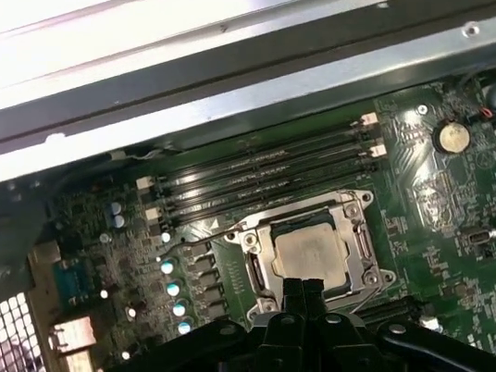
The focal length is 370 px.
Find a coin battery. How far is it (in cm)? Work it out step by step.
Location: (452, 136)
Edges: (431, 136), (470, 136)
Size in the image = 470 − 431 = 39 px
Real size ≈ 2.4 cm
Distance from the camera = focal length × real size / size in the image = 370 × 2.4 / 39 = 22.8 cm
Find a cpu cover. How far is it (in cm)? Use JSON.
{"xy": [361, 242], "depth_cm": 23.9}
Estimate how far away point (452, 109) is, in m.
0.247
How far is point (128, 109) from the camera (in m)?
0.097
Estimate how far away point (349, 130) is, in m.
0.244
